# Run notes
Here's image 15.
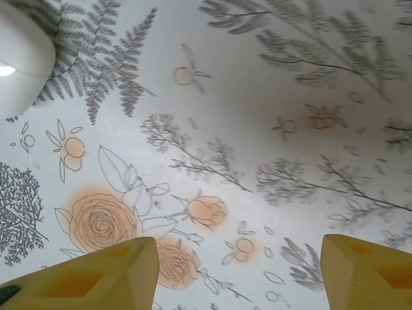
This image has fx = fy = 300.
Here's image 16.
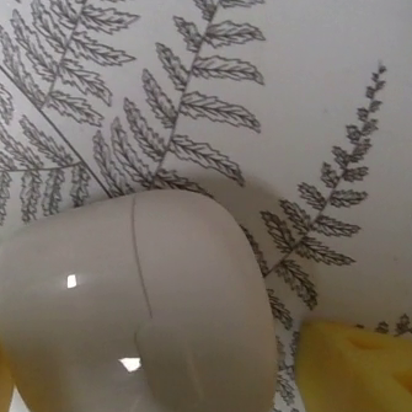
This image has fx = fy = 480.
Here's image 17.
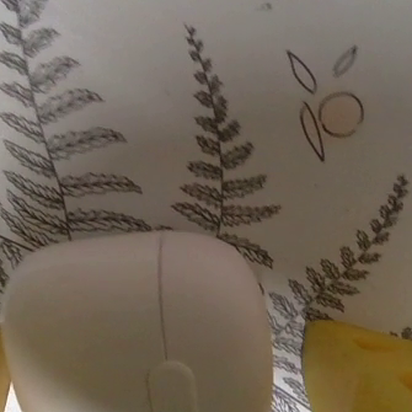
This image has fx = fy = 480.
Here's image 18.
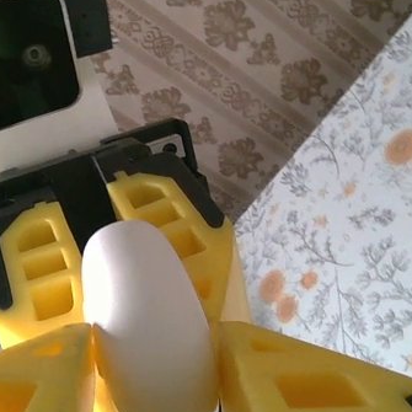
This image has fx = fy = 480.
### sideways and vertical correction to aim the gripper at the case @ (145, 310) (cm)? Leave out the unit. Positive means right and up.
(-0.2, 1.3)

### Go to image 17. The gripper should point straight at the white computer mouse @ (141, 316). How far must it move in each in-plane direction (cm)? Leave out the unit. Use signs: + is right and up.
(-0.3, 2.0)

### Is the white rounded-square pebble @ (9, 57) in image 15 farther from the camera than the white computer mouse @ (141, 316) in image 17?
Yes.

